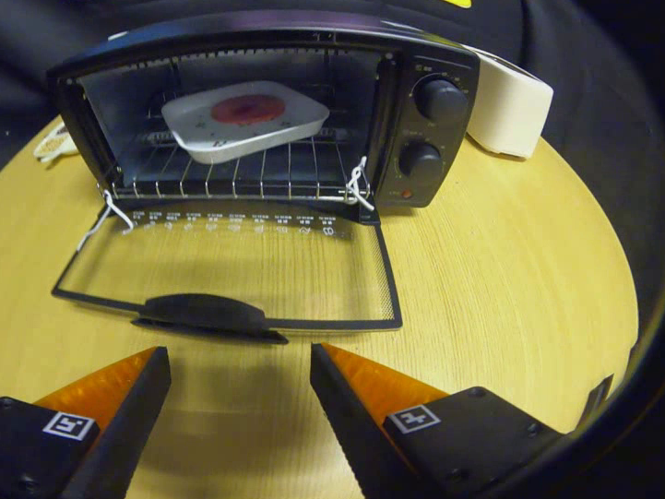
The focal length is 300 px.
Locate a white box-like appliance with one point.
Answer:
(507, 107)

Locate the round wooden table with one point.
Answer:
[518, 282]

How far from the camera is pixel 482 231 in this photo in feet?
1.004

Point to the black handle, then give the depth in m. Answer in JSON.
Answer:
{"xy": [205, 314], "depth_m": 0.175}

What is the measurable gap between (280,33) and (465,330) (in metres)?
0.280

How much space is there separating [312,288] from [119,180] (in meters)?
0.211

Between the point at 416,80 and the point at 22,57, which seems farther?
the point at 22,57

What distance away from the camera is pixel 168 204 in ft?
0.890

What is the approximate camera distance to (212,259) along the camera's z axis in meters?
0.247

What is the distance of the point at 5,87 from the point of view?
294 mm

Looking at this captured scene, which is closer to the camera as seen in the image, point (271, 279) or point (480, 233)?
point (271, 279)

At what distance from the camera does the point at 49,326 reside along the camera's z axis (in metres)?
0.176

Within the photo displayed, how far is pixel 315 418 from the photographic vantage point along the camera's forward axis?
0.177 meters

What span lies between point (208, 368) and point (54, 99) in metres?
0.269

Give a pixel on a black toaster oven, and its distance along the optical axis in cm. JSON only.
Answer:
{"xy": [269, 116], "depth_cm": 25.1}

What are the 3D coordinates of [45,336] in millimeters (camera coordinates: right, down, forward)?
(-246, 101, 170)

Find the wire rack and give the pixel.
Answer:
(232, 176)

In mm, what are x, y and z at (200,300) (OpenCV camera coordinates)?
(-83, 39, 179)

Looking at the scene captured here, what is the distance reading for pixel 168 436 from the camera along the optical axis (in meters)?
0.148

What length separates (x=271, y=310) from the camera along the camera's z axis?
0.224 metres

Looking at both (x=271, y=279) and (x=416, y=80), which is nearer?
(x=416, y=80)

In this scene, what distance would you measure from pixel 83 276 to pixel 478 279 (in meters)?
0.375
